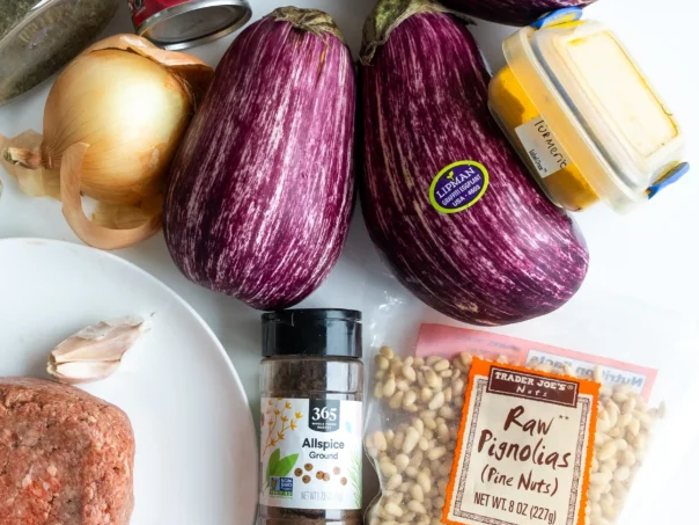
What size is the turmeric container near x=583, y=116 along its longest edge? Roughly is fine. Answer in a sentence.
It's about 0.09 m long.
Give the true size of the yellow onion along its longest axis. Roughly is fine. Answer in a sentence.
It's about 0.09 m long.
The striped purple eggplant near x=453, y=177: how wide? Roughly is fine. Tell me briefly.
0.07 m wide.
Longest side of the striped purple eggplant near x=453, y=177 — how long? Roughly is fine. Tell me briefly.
Probably 0.15 m.
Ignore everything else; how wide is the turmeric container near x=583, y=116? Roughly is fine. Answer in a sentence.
It's about 0.06 m across.
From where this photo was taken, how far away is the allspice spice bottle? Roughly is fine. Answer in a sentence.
That's 0.48 m.
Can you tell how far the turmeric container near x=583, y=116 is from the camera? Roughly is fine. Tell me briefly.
About 0.45 m from the camera.
